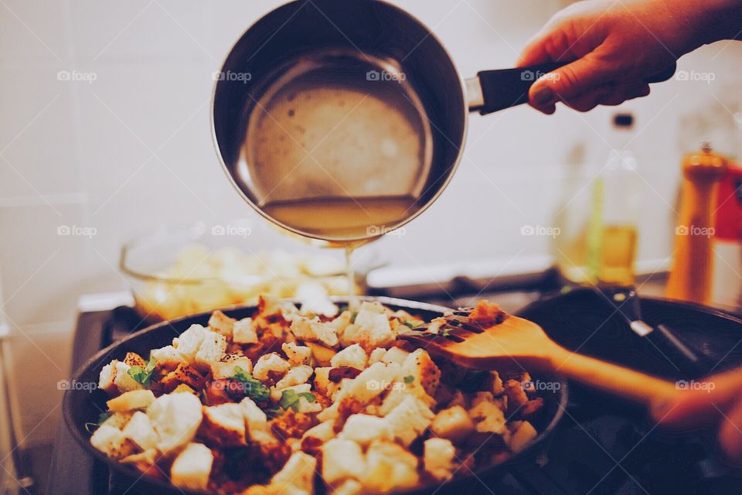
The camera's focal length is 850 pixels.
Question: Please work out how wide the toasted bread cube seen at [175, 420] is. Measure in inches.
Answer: 1.4 inches

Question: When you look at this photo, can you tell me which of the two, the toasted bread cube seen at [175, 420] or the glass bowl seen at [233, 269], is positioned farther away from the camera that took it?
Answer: The glass bowl

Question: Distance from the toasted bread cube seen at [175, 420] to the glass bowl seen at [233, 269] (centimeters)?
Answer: 27.6 centimeters

